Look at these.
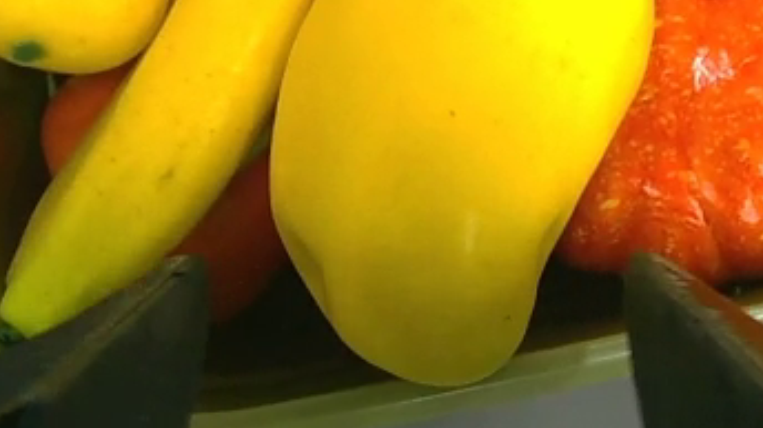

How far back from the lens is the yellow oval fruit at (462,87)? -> about 5.7 inches
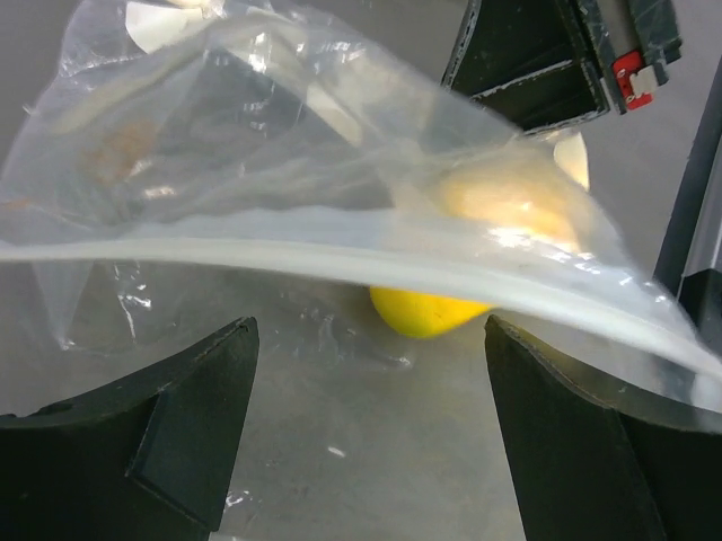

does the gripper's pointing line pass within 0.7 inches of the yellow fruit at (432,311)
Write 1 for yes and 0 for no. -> 0
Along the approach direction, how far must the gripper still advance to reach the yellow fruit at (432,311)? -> about 0.8 inches
